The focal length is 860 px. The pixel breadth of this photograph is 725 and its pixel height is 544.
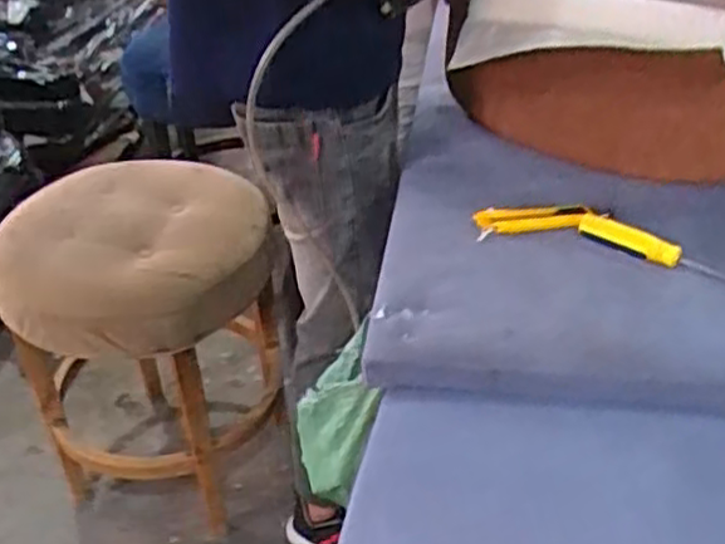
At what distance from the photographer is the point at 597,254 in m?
0.915

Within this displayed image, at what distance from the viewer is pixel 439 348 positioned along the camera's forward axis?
0.850 meters

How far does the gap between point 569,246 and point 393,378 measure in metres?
0.246

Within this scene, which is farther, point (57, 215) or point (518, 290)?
point (57, 215)

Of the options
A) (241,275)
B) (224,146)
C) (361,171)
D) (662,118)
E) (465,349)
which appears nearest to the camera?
(465,349)

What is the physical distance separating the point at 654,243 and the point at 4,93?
6.817 feet

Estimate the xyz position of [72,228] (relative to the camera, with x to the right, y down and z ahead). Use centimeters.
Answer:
(-47.1, -7.1, 140.8)

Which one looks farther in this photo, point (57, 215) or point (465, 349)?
point (57, 215)

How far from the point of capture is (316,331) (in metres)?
1.290

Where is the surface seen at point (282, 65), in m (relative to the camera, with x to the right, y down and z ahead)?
(-0.096, -0.246, 1.037)

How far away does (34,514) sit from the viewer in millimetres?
1694

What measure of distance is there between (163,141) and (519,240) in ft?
5.486

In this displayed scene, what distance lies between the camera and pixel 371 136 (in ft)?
3.528

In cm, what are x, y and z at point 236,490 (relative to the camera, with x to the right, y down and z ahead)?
(-24.8, 43.2, 169.6)

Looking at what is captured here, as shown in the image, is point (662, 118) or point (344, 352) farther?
point (344, 352)

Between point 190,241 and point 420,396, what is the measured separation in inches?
25.84

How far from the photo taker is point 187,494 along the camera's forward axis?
163.7 centimetres

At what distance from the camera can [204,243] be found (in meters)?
1.369

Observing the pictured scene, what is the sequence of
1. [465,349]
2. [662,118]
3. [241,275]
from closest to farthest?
1. [465,349]
2. [662,118]
3. [241,275]

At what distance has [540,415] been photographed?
776mm

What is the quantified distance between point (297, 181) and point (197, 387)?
1.496ft

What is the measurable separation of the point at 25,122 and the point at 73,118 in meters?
0.141

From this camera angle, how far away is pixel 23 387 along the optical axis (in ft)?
6.650
